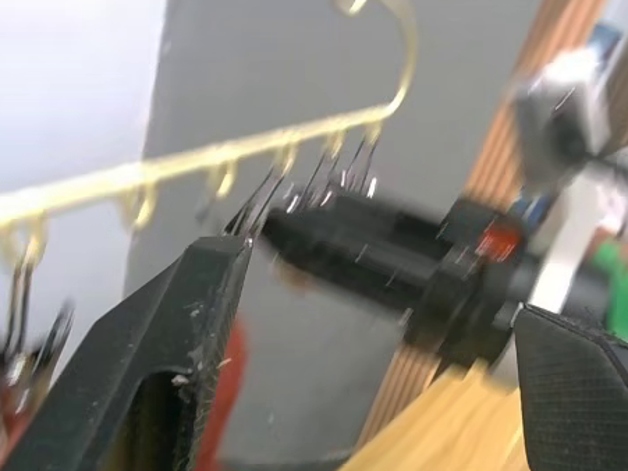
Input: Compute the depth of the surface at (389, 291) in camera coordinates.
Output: 17.6 cm
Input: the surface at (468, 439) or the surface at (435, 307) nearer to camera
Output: the surface at (435, 307)
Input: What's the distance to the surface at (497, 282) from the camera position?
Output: 16.9 cm
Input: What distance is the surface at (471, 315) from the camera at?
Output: 17.0 cm
